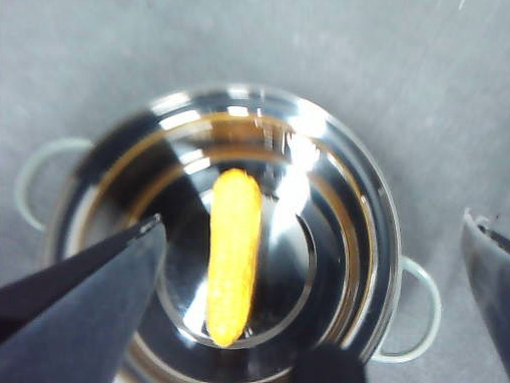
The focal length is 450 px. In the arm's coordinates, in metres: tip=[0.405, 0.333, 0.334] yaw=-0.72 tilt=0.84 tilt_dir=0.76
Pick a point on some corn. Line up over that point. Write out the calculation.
Corn: at (233, 253)
Going straight down, the gripper lands at: (283, 317)
Offset right in the image ≈ -0.042 m
Offset up in the image ≈ 0.042 m
Image right, in the arm's axes = (cos(yaw), sin(yaw)) = (cos(-0.72), sin(-0.72)) = (0.752, -0.659)
Image up, in the arm's axes = (-sin(yaw), cos(yaw)) = (0.659, 0.752)
Move = offset right · image right + offset up · image up = -0.042 · (0.752, -0.659) + 0.042 · (0.659, 0.752) = (-0.004, 0.059) m
New position = tip + move = (0.405, 0.333) + (-0.004, 0.059) = (0.401, 0.392) m
Length of the move = √((-0.004)² + 0.059²) = 0.059 m
Lined up to begin with (within 0.02 m)? 0.059 ≥ 0.02, so no
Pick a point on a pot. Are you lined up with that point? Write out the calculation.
Pot: at (379, 204)
Going straight down, the gripper lands at: (283, 317)
Offset right in the image ≈ 0.065 m
Offset up in the image ≈ 0.072 m
Image right, in the arm's axes = (cos(yaw), sin(yaw)) = (cos(-0.72), sin(-0.72)) = (0.752, -0.659)
Image up, in the arm's axes = (-sin(yaw), cos(yaw)) = (0.659, 0.752)
Move = offset right · image right + offset up · image up = 0.065 · (0.752, -0.659) + 0.072 · (0.659, 0.752) = (0.096, 0.011) m
New position = tip + move = (0.405, 0.333) + (0.096, 0.011) = (0.501, 0.344) m
Length of the move = √(0.096² + 0.011²) = 0.097 m
Lined up (within 0.02 m)? 0.097 ≥ 0.02, so no
